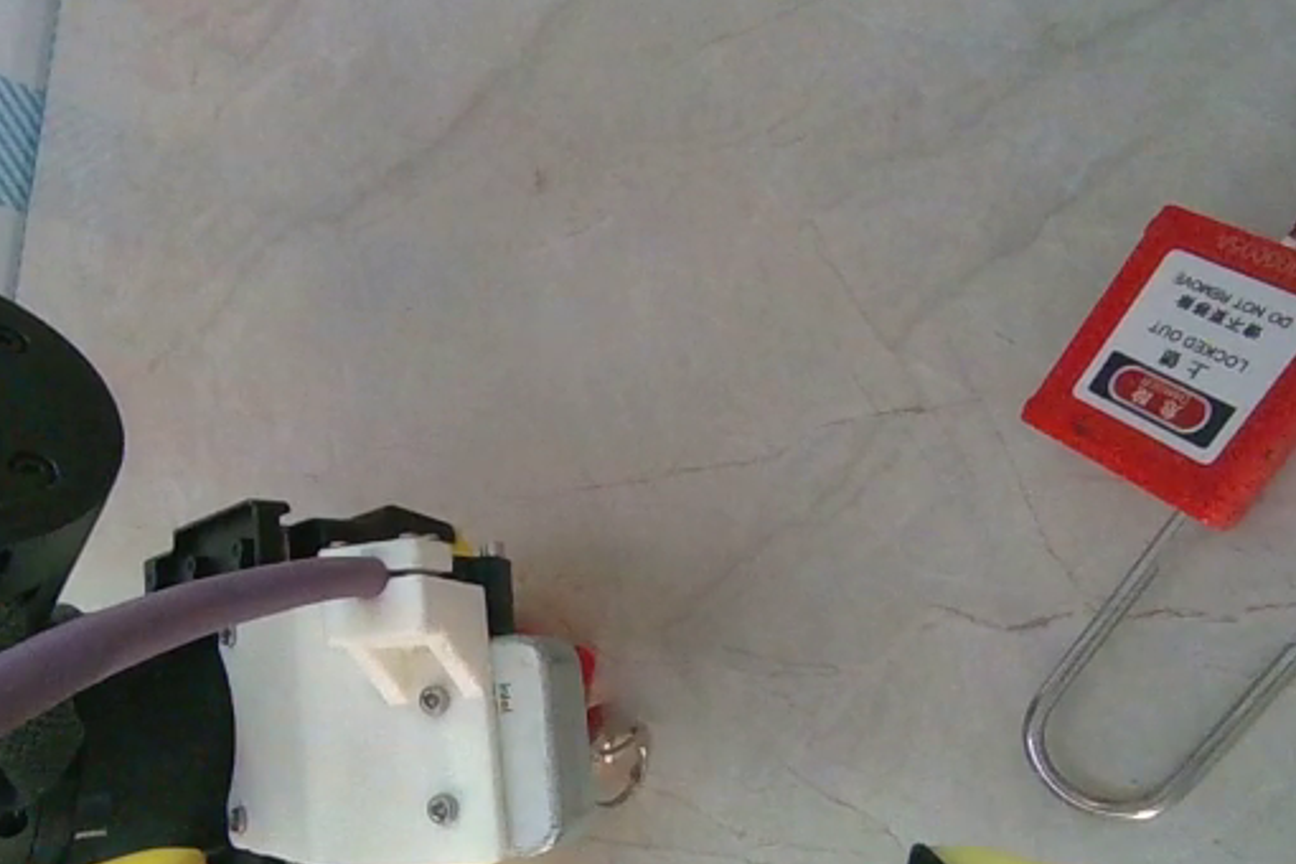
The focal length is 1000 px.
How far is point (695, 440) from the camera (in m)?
0.268
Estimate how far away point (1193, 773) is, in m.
0.182
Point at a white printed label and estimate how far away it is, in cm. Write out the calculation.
Location: (1205, 336)
Edges: (1132, 306), (1265, 396)
Size in the image = √((1265 − 1132)² + (396 − 306)²) = 161 px
Real size ≈ 2.6 cm
Depth = focal length × real size / size in the image = 1000 × 2.6 / 161 = 16.1 cm
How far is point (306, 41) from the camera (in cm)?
43.0
